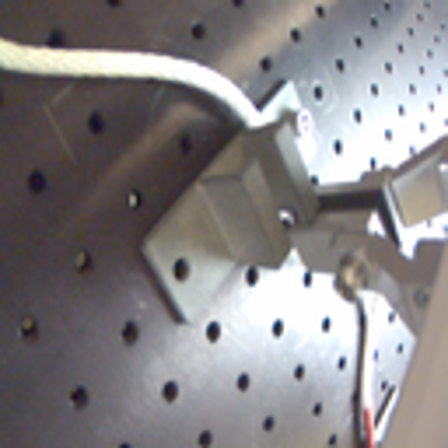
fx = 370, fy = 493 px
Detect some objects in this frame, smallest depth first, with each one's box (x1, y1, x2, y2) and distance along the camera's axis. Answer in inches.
- white rope: [0, 38, 262, 126]; 4.2 in
- thin white cable: [357, 290, 378, 448]; 7.9 in

